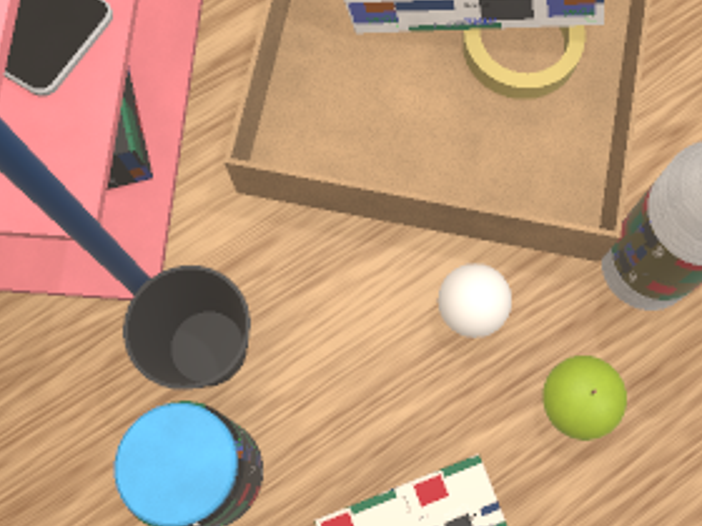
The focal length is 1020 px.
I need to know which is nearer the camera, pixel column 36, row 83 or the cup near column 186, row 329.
Pixel column 36, row 83, it seems.
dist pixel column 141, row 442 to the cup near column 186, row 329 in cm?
Around 16.5 cm.
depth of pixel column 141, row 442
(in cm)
Looks like 65.5 cm.
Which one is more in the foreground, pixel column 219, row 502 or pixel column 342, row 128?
I'd say pixel column 219, row 502.
